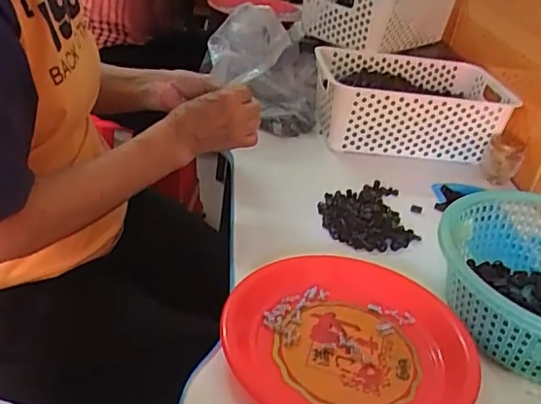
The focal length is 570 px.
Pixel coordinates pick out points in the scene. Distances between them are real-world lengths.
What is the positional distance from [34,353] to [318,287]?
1.025 ft

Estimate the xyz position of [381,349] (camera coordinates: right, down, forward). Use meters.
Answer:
(0.104, 0.138, 0.535)

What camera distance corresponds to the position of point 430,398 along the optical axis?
1.606 feet

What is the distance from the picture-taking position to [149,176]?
2.013 ft

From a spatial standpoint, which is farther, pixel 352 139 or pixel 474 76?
pixel 474 76

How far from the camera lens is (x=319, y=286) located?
59.2cm

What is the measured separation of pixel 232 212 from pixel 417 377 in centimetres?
30.3

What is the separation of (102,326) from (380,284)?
0.301 metres

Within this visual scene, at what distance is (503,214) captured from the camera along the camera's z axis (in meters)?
0.639

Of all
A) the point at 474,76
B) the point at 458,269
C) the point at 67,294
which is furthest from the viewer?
the point at 474,76

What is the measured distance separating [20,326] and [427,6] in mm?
789

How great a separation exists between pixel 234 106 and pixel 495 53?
622 mm

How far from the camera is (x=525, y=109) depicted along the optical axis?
836mm

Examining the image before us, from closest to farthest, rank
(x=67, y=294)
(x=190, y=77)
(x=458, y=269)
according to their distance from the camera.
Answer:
(x=458, y=269)
(x=67, y=294)
(x=190, y=77)

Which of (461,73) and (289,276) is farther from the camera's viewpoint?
(461,73)

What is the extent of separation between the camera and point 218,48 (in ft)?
2.865

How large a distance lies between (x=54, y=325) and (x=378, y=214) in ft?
1.309

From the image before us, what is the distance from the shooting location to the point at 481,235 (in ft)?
2.102

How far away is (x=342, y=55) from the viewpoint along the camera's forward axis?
3.062ft

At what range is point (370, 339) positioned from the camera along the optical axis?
0.544 m

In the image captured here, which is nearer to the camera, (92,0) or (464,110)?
(464,110)

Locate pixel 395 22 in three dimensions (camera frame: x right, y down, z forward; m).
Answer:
(0.203, -0.291, 0.928)

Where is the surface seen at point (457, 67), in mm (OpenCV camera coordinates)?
(315, -227, 964)
